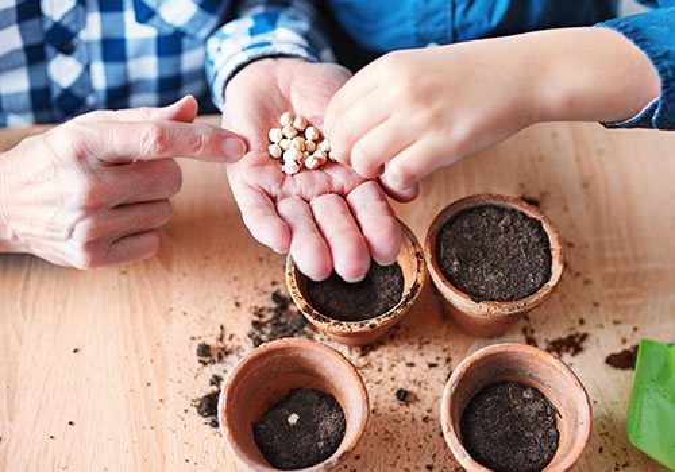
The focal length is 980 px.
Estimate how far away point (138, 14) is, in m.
0.649
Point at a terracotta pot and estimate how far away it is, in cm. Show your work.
Position in the image: (490, 309)
Opposite edges: (482, 336), (501, 196)
Span in the image = √((501 - 482)² + (336 - 196)²) = 141 px
Physical span ≈ 8.1 cm
Depth = focal length × physical span / span in the image = 980 × 8.1 / 141 = 56.3 cm
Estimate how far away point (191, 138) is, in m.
0.568
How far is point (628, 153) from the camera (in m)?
0.660
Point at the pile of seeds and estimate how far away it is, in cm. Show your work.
Position in the image: (297, 144)
Opposite edges: (272, 128), (323, 163)
Span in the image = √((323 - 272)² + (163 - 128)²) = 62 px
Physical span ≈ 3.8 cm
Depth = focal length × physical span / span in the image = 980 × 3.8 / 62 = 60.1 cm
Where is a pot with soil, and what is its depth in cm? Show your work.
Position in the image: (493, 260)
Opposite edges: (489, 336), (496, 194)
Span in the image = √((496 - 489)² + (336 - 194)²) = 142 px
Physical span ≈ 8.3 cm
Depth = focal length × physical span / span in the image = 980 × 8.3 / 142 = 57.3 cm
